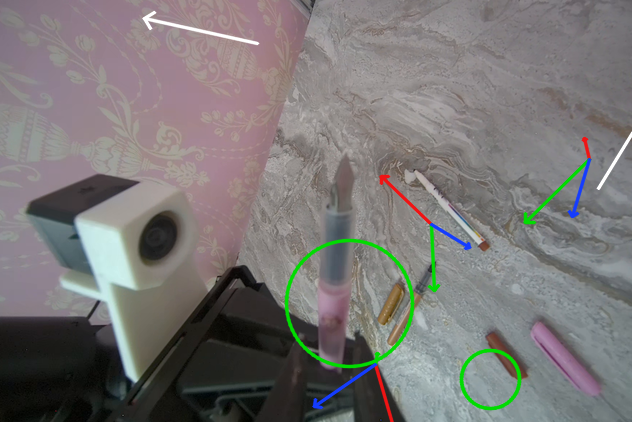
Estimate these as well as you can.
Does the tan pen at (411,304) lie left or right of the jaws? right
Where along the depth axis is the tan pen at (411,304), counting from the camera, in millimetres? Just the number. 316
